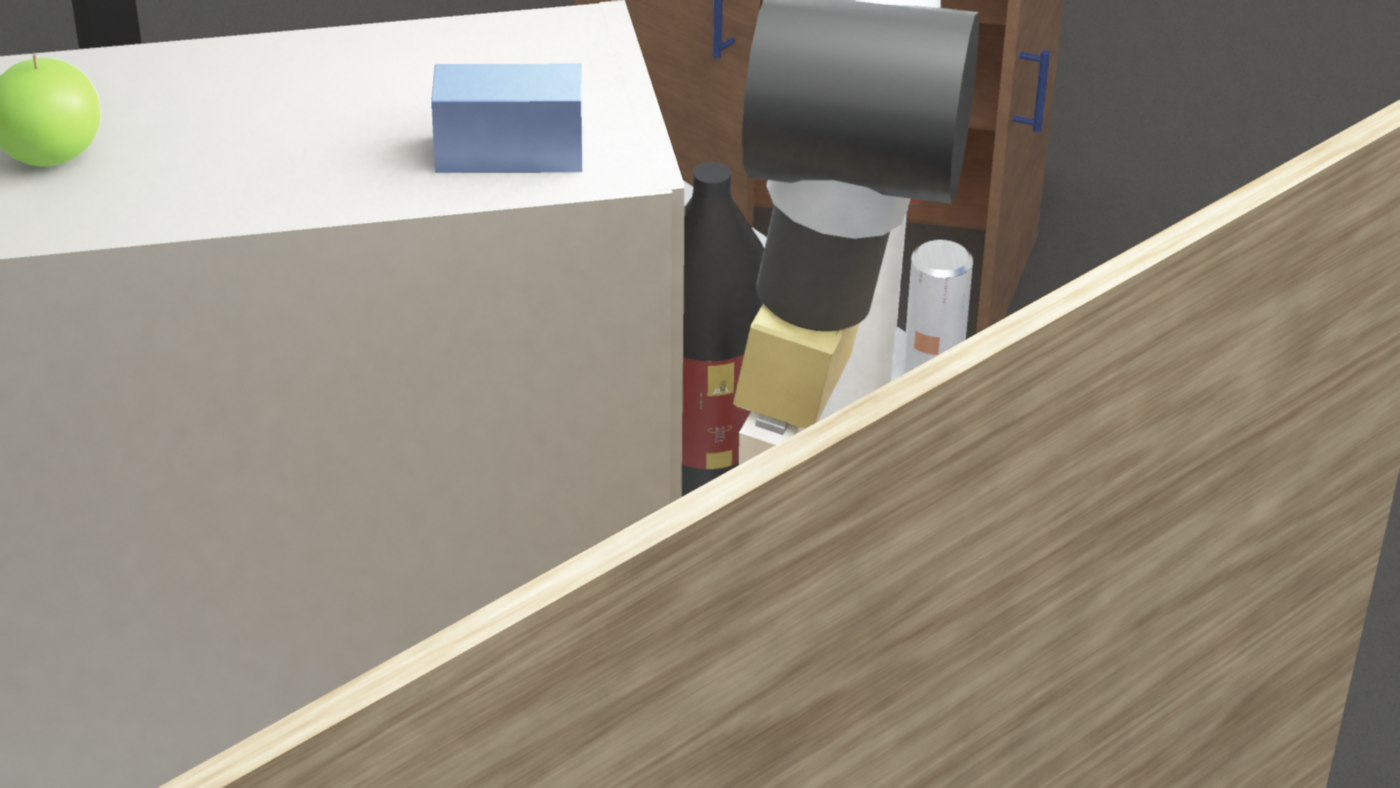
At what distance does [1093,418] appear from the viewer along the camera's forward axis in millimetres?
1732

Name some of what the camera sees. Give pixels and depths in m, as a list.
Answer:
- box (507,118): 1.723 m

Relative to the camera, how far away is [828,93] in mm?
1496

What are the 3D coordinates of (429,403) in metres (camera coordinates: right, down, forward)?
(-0.180, 0.006, 1.807)

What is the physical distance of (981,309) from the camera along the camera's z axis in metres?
3.375

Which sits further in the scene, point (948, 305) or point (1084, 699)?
point (948, 305)

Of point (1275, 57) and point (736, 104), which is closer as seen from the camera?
point (736, 104)

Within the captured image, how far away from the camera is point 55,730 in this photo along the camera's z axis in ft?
6.330

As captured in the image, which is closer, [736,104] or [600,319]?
[600,319]

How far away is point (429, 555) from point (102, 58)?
407mm

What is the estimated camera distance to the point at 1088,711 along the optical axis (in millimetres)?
1937

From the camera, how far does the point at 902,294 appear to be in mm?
3551

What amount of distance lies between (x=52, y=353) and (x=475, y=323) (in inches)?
10.62

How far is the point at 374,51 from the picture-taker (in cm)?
186.2

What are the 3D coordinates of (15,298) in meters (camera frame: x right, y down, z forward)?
(-0.427, -0.060, 1.692)

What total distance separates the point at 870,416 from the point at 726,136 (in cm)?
191.3

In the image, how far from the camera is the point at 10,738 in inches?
75.83

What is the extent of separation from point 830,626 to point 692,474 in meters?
0.650
